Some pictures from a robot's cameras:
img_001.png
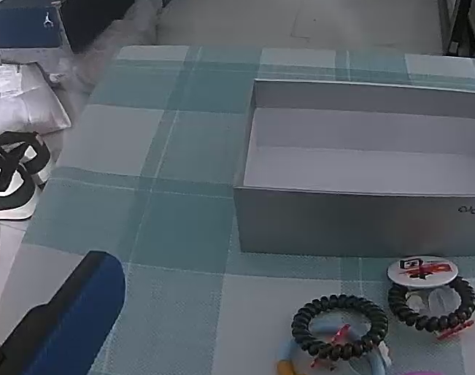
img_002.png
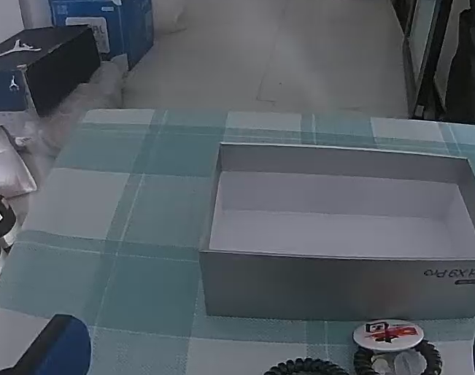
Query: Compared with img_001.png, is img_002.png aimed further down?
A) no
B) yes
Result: A
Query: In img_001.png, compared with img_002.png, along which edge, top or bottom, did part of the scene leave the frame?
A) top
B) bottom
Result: A
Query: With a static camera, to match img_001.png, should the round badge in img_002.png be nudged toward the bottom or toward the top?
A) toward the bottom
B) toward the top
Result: B
